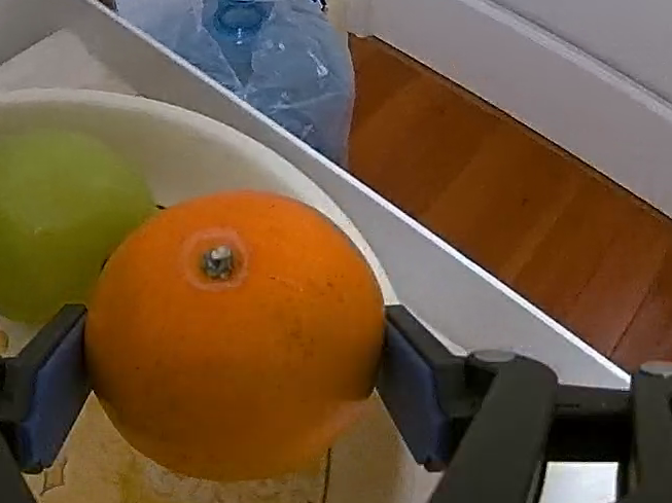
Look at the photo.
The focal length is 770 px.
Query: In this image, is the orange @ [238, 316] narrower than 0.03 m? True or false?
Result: False.
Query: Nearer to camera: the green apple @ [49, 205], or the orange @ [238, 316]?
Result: The orange is the nearer one.
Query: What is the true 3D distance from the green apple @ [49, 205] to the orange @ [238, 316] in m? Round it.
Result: Estimated: 0.08 m.
